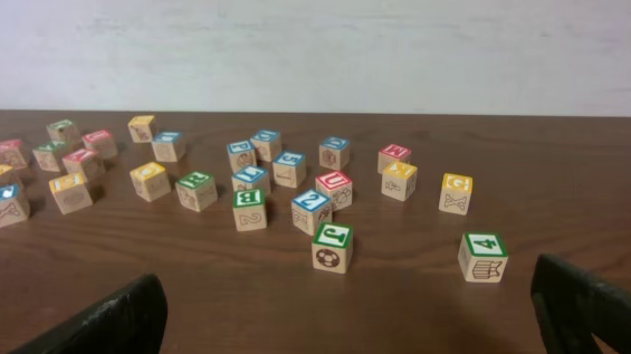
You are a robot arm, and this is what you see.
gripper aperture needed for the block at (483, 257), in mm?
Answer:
41 millimeters or so.
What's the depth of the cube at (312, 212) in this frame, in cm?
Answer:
It's 34.6 centimeters away.
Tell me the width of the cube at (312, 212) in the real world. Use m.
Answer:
I'd put it at 0.039 meters.
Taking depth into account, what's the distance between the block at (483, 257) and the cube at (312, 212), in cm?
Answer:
Somewhere around 15.5 centimeters.
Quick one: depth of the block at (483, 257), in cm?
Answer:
I'd say 29.5 centimeters.
